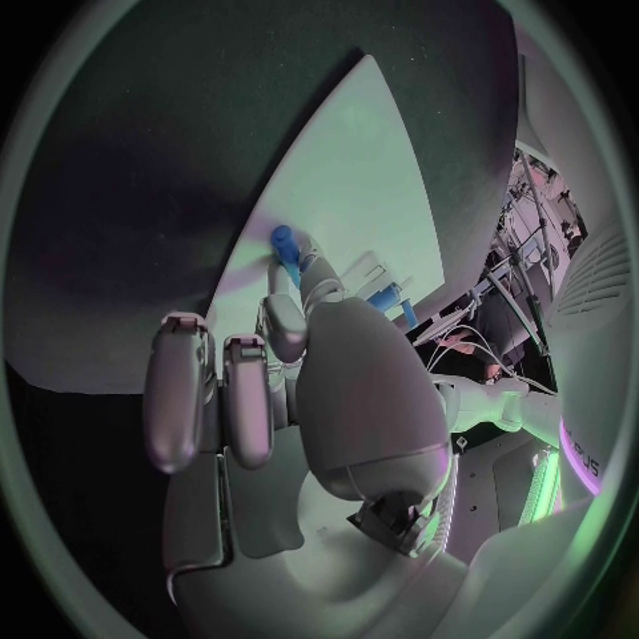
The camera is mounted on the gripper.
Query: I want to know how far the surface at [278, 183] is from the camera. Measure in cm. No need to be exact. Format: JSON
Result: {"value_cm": 8}
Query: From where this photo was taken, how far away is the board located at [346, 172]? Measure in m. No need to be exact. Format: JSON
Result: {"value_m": 0.09}
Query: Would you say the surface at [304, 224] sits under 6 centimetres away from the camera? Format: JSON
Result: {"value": false}
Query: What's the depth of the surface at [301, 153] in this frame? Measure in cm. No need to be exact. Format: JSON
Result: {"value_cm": 8}
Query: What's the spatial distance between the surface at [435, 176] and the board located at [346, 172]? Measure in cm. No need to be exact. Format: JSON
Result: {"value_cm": 9}
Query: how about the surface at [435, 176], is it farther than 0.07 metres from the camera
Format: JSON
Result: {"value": true}
